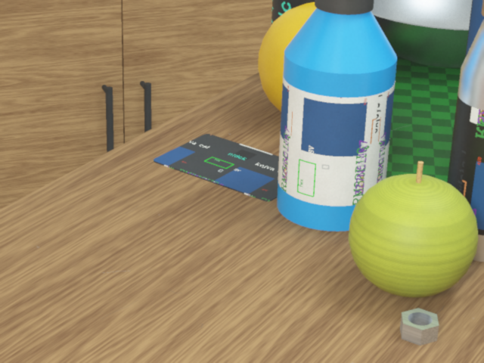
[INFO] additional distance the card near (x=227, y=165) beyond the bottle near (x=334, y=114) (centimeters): 10.0
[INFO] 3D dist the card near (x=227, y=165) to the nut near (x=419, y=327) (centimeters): 20.3
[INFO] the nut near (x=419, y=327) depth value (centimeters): 50.2
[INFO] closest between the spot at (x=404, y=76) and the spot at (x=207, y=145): spot at (x=207, y=145)
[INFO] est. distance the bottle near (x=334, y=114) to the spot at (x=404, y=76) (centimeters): 26.1
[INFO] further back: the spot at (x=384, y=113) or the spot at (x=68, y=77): spot at (x=68, y=77)
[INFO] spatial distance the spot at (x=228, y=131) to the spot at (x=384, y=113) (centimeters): 16.0
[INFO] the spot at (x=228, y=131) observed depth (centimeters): 71.7
